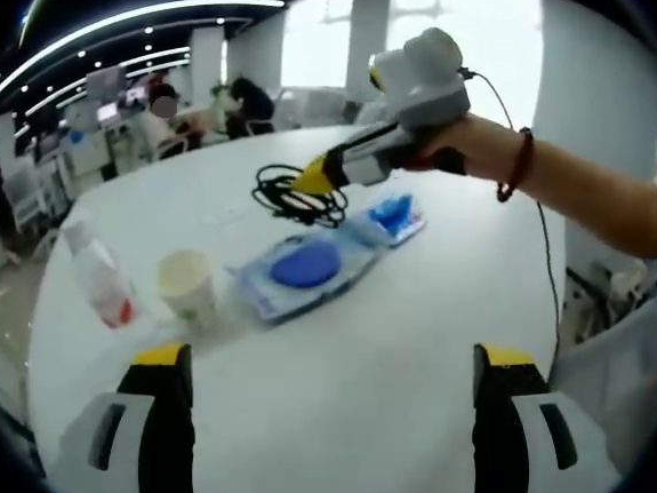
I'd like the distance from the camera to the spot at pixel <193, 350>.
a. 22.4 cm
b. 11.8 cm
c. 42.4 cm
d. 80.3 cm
a. 22.4 cm
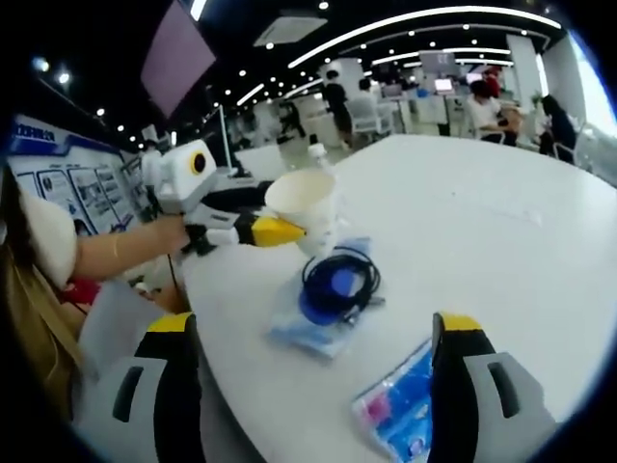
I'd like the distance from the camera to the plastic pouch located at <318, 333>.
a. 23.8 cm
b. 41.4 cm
a. 23.8 cm
